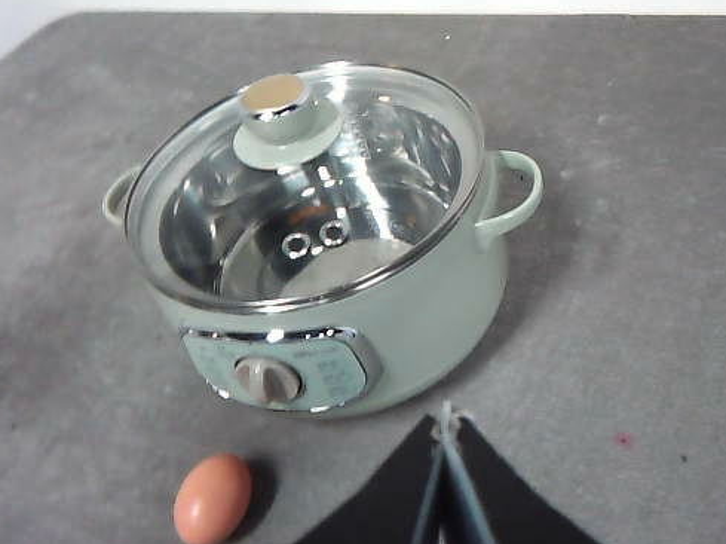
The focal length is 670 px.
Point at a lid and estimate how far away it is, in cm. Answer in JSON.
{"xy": [318, 179], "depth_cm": 50.3}
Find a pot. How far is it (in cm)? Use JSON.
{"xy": [315, 231], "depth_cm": 53.3}
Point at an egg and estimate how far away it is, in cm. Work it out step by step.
Pixel: (213, 498)
Opposite edges: (182, 485), (242, 515)
Size in pixels = √((242 - 182)² + (515 - 485)²) = 67 px
Physical size ≈ 4.1 cm
Distance = focal length × physical size / size in pixels = 670 × 4.1 / 67 = 41.0 cm
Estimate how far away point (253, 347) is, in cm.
37.8
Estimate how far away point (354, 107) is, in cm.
48.0
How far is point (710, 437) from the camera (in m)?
0.417
